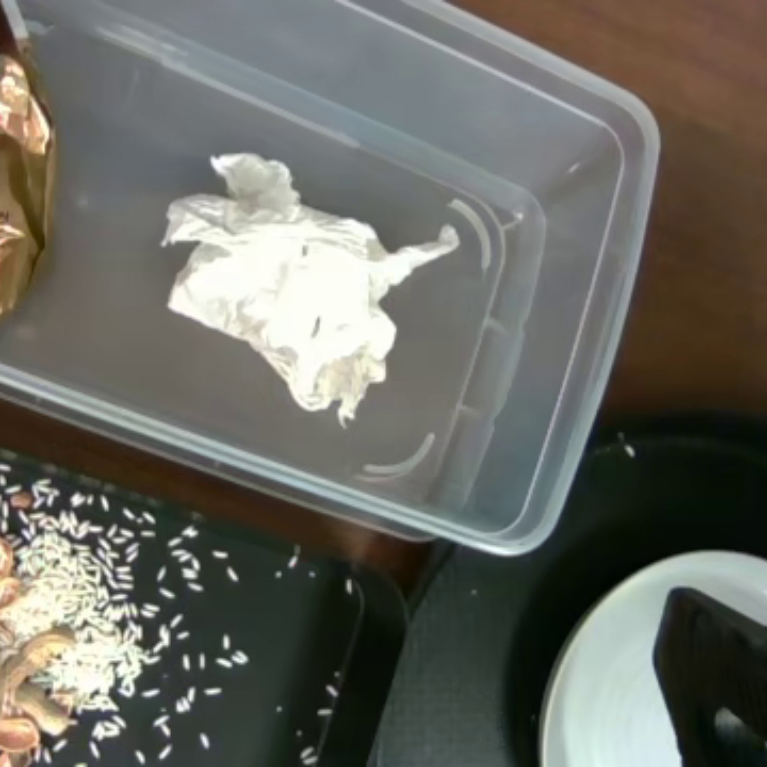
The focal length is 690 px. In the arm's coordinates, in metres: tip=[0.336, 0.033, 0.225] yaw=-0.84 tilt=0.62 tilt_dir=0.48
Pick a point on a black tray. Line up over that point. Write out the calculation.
Black tray: pixel (314, 616)
Spot straight below the gripper: (238, 528)
Gap right in the image ~ 0.037 m
Gap up in the image ~ -0.041 m
Image right, in the arm's axes = (cos(yaw), sin(yaw)) = (cos(-0.84), sin(-0.84)) = (0.667, -0.745)
Image up, in the arm's axes = (-sin(yaw), cos(yaw)) = (0.745, 0.667)
Move = gap right * image right + gap up * image up = 0.037 * (0.667, -0.745) + (-0.041) * (0.745, 0.667) = (-0.006, -0.055) m
New position = tip + move = (0.336, 0.033) + (-0.006, -0.055) = (0.330, -0.022) m
Distance to move = sqrt((-0.006)**2 + (-0.055)**2) = 0.055 m
Lined up already (within 0.02 m)? 0.055 >= 0.02, so no
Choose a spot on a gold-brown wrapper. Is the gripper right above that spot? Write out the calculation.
Gold-brown wrapper: pixel (7, 237)
Spot straight below the gripper: (238, 528)
Gap right in the image ~ -0.102 m
Gap up in the image ~ 0.122 m
Image right, in the arm's axes = (cos(yaw), sin(yaw)) = (cos(-0.84), sin(-0.84)) = (0.667, -0.745)
Image up, in the arm's axes = (-sin(yaw), cos(yaw)) = (0.745, 0.667)
Move = gap right * image right + gap up * image up = -0.102 * (0.667, -0.745) + 0.122 * (0.745, 0.667) = (0.023, 0.157) m
New position = tip + move = (0.336, 0.033) + (0.023, 0.157) = (0.359, 0.190) m
Distance to move = sqrt(0.023**2 + 0.157**2) = 0.159 m
Lined up (within 0.02 m)? 0.159 >= 0.02, so no
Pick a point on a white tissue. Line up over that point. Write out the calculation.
White tissue: pixel (290, 273)
Spot straight below the gripper: (238, 528)
Gap right in the image ~ 0.017 m
Gap up in the image ~ 0.110 m
Image right, in the arm's axes = (cos(yaw), sin(yaw)) = (cos(-0.84), sin(-0.84)) = (0.667, -0.745)
Image up, in the arm's axes = (-sin(yaw), cos(yaw)) = (0.745, 0.667)
Move = gap right * image right + gap up * image up = 0.017 * (0.667, -0.745) + 0.110 * (0.745, 0.667) = (0.093, 0.061) m
New position = tip + move = (0.336, 0.033) + (0.093, 0.061) = (0.429, 0.094) m
Distance to move = sqrt(0.093**2 + 0.061**2) = 0.111 m
Lined up already (within 0.02 m)? 0.111 >= 0.02, so no
